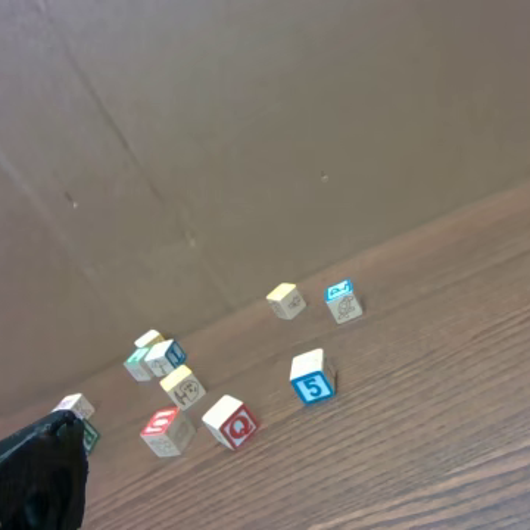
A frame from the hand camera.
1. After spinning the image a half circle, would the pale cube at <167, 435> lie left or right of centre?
right
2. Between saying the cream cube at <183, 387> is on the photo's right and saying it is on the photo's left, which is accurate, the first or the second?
the second
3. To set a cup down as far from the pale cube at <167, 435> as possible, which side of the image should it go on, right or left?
right
